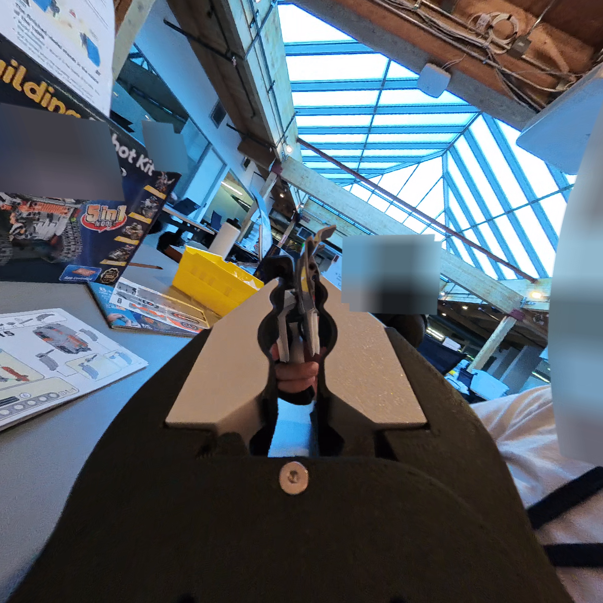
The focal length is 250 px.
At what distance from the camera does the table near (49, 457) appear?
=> 0.165 meters
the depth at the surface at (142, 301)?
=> 0.431 meters
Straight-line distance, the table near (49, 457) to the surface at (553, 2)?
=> 3.358 meters
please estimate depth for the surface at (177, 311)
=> 0.478 meters
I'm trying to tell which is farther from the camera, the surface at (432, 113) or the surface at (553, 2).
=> the surface at (432, 113)
